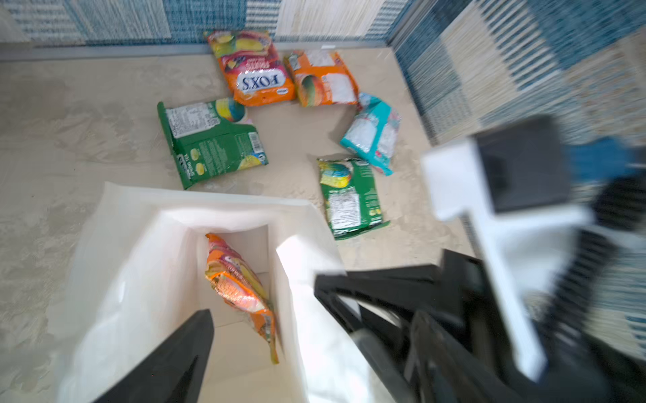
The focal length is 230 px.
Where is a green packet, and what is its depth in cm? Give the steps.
Pixel: (212, 139)
Edges: (202, 103), (224, 173)
Apparent size = √((224 - 202)² + (173 - 103)²) = 73 px
Real size ≈ 12.2 cm
Distance = focal length · real size / apparent size = 230 · 12.2 / 73 = 38.4 cm
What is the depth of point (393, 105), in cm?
57.7
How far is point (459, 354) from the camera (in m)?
0.071
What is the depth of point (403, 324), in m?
0.122
